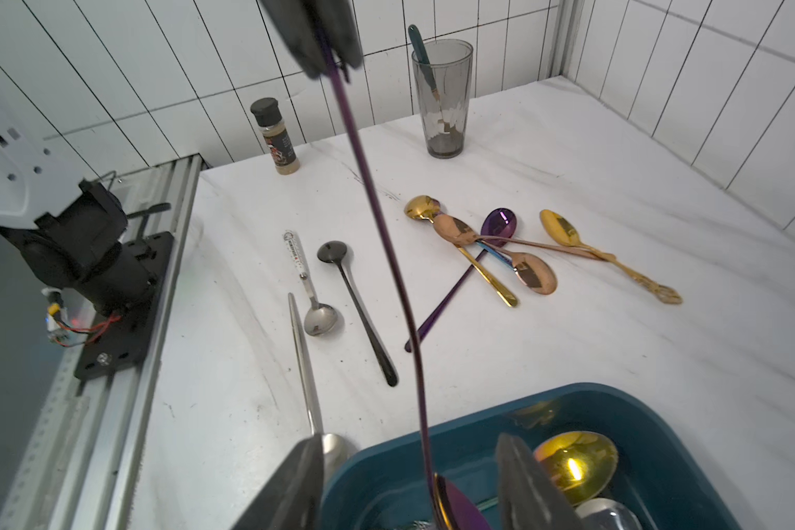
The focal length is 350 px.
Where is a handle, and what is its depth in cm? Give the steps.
Pixel: (501, 288)
Edge pixels: (457, 247), (516, 305)
Apparent span = sqrt((516 - 457)**2 + (305 - 247)**2) = 83 px
Real span ~ 9.7 cm
Depth = focal length * real span / apparent span = 350 * 9.7 / 83 = 40.9 cm
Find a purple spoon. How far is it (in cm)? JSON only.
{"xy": [501, 221], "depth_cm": 42.9}
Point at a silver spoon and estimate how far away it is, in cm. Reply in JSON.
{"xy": [324, 316], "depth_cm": 37.9}
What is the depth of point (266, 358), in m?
0.372
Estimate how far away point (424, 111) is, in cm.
52.5
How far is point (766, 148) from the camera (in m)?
0.412
